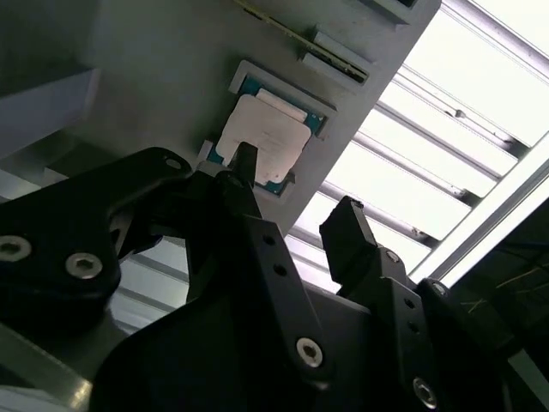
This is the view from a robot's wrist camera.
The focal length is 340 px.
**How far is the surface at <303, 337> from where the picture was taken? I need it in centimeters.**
6.4 centimeters

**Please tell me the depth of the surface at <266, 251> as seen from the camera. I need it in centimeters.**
8.2 centimeters

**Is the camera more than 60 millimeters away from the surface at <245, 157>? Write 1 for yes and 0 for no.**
1

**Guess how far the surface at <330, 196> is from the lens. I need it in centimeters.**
22.6 centimeters

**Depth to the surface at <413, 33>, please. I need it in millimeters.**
171 millimeters

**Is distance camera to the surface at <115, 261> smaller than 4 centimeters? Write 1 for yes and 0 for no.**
0

